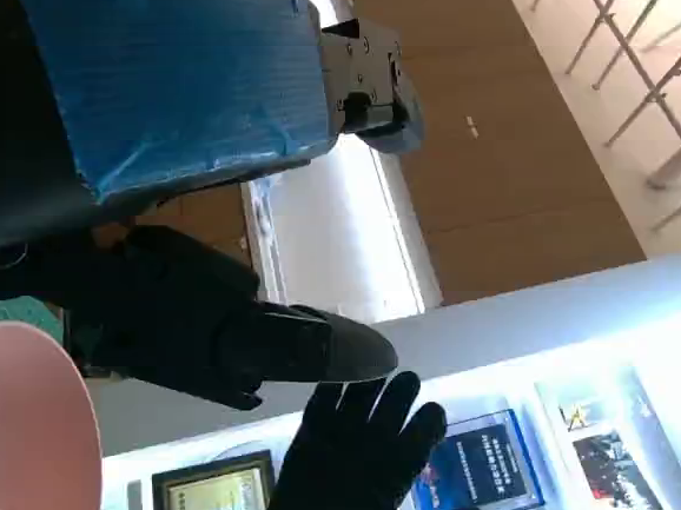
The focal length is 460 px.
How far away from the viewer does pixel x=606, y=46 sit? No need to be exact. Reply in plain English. Relative to the camera, pixel x=606, y=46 sits at a depth of 2.6 metres.
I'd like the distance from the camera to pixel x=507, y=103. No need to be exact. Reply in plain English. Along the camera's viewing axis, pixel x=507, y=103 is 2.0 metres out.
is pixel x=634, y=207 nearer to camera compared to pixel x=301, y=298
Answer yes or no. no
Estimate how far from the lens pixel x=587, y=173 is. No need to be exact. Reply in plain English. The camera depth at pixel x=587, y=173 is 1.9 metres.
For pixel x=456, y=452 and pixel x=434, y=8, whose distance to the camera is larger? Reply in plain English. Of pixel x=456, y=452 and pixel x=434, y=8, the more remote from the camera is pixel x=434, y=8.
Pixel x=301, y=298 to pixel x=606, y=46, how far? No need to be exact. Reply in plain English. The distance from pixel x=301, y=298 to pixel x=606, y=46 is 2.3 metres.
